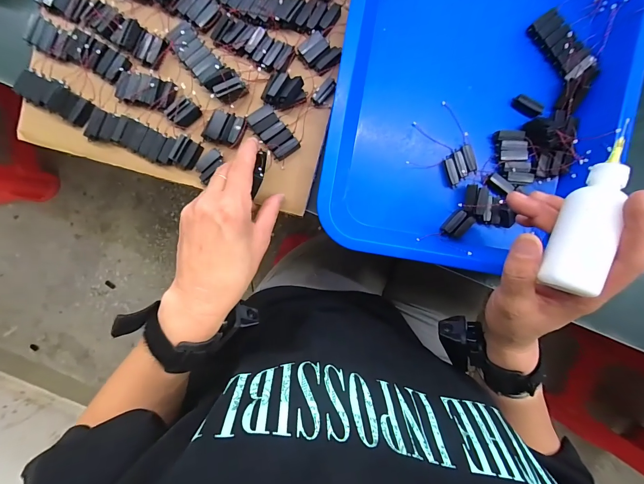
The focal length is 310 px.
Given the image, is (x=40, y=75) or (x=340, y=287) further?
(x=340, y=287)

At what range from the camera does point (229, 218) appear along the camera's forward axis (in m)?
0.241

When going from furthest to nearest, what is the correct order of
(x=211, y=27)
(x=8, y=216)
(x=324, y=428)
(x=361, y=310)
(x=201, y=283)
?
(x=8, y=216) → (x=361, y=310) → (x=211, y=27) → (x=201, y=283) → (x=324, y=428)

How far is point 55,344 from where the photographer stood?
1.067 meters

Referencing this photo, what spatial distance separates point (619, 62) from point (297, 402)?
0.414 metres

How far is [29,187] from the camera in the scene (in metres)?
1.001

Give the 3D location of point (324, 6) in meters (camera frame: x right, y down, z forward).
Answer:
(0.003, -0.232, 0.306)

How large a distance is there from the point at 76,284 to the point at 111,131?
3.323ft

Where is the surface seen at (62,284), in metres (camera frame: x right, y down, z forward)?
(-0.896, 0.147, 1.074)

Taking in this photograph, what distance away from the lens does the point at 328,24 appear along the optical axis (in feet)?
1.005

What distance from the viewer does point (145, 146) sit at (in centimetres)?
31.6

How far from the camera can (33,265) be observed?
107.0cm

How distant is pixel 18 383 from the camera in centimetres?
99.2

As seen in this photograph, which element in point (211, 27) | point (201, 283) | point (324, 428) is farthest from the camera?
point (211, 27)

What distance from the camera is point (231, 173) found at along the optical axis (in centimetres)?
26.4

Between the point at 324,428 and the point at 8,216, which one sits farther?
the point at 8,216

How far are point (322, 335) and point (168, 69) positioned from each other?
0.312 m

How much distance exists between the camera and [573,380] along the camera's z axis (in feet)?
3.269

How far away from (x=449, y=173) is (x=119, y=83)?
0.346 m

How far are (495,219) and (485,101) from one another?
0.123m

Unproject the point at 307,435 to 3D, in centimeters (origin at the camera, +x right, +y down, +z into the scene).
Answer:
(-0.9, 12.5, 20.1)

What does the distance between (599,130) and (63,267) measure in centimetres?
140.1

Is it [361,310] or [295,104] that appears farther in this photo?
[361,310]
